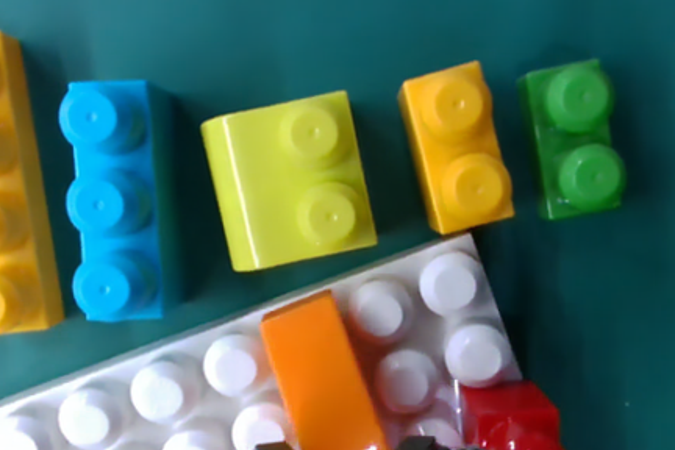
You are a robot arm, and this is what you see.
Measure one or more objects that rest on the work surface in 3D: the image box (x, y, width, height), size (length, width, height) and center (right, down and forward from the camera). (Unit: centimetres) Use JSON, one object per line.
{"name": "blue toy brick", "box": [59, 81, 122, 241], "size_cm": [9.1, 3.3, 5.6], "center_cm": [-8.6, -1.0, 30.0]}
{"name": "yellow toy brick", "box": [398, 61, 116, 173], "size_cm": [6.2, 3.4, 5.6], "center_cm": [4.7, -3.0, 29.5]}
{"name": "yellow toy brick", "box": [202, 91, 175, 181], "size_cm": [6.2, 6.0, 5.9], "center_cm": [-2.0, -1.7, 29.6]}
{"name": "lime green toy brick", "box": [519, 59, 106, 161], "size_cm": [6.2, 3.1, 3.7], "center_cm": [9.9, -3.6, 30.3]}

